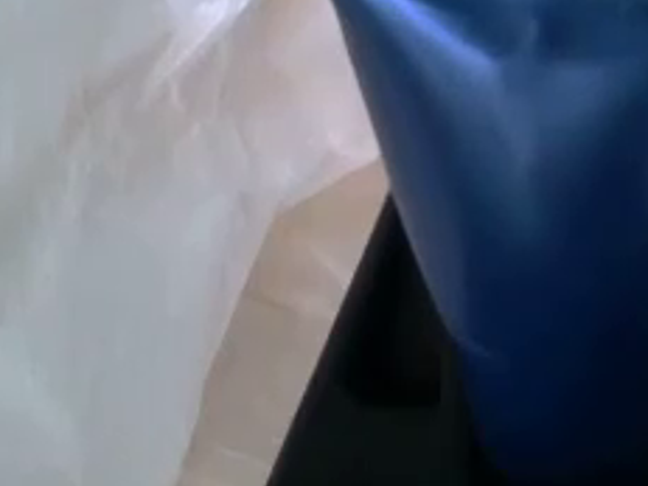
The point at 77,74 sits 14.6 cm from the camera.
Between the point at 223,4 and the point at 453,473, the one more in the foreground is the point at 453,473.
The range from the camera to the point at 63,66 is 14.4 cm.
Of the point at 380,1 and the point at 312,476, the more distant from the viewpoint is the point at 312,476.
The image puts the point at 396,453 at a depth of 7.6 cm.
